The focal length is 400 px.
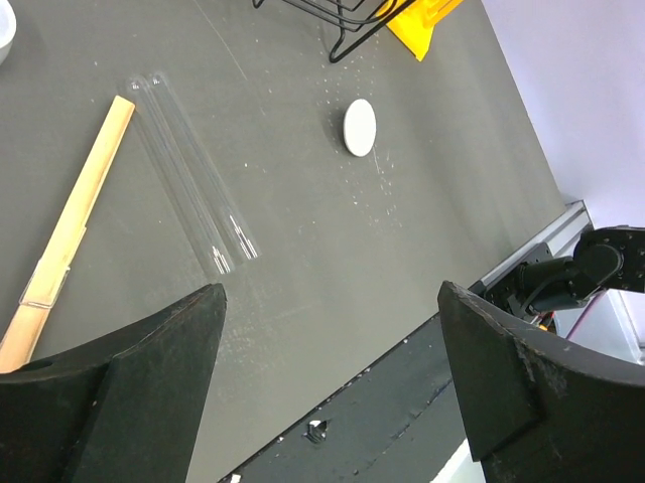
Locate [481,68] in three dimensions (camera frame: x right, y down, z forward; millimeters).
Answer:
(234, -264, 594)

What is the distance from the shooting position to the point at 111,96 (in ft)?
0.849

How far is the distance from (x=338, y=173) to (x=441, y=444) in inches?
10.51

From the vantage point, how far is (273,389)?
0.279 m

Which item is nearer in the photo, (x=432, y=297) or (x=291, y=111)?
(x=291, y=111)

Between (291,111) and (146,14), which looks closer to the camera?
(146,14)

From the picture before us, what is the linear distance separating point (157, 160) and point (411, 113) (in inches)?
11.91

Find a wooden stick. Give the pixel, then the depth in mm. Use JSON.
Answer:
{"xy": [66, 236], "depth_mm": 212}

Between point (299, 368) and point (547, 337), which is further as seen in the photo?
point (299, 368)

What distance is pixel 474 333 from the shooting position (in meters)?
0.111

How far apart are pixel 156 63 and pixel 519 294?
45.2cm

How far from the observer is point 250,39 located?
1.116 ft

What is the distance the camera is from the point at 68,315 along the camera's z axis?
217mm

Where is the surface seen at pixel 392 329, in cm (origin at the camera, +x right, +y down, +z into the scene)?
(5.9, 8.0, 36.1)

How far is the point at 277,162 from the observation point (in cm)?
32.7

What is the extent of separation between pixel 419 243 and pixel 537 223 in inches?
11.01

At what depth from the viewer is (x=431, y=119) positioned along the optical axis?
0.481 m

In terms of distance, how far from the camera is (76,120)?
242 mm
